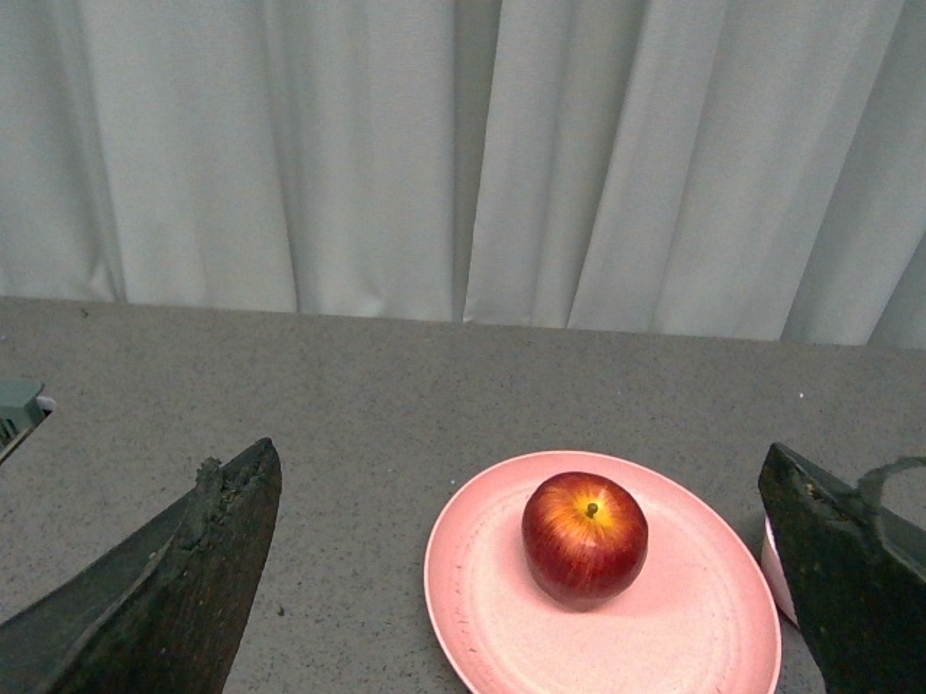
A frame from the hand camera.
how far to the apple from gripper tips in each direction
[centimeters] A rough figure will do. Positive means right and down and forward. 7, 20, 18
